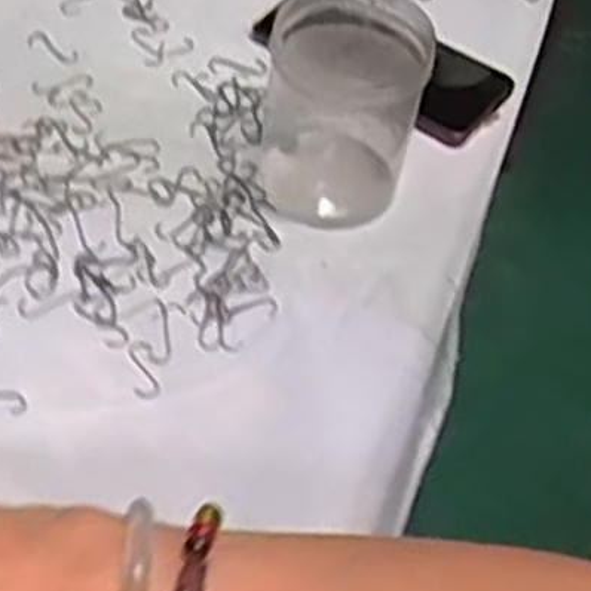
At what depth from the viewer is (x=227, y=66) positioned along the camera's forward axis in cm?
72.0

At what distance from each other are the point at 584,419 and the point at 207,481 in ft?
3.556

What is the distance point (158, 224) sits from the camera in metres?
0.635

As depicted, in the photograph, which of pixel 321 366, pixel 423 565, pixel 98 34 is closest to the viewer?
pixel 423 565

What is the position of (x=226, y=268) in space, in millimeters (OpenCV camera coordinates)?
(-38, -15, 621)

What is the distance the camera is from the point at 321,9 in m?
0.646

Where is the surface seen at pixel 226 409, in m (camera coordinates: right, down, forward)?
(-0.035, 0.057, 0.571)

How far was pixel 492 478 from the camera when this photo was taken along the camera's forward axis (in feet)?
5.130

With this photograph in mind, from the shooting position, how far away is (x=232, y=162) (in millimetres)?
672

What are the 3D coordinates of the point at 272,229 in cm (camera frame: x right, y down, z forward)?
(-1.3, -3.8, 64.2)

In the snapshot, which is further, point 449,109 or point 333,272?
point 449,109

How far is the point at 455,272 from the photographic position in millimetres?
658

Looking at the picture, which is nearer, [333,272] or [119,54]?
[333,272]

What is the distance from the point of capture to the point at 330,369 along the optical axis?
596mm

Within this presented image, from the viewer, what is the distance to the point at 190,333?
1.952ft

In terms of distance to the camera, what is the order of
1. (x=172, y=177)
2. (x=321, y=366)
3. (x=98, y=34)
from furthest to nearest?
1. (x=98, y=34)
2. (x=172, y=177)
3. (x=321, y=366)

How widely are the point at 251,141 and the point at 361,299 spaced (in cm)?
13.3

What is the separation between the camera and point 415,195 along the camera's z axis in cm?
67.4

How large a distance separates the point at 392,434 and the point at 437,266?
4.80 inches

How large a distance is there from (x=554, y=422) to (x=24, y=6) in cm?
103.2

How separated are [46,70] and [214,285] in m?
0.197

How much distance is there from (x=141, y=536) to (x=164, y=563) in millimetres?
15

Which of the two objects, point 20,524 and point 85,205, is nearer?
point 20,524
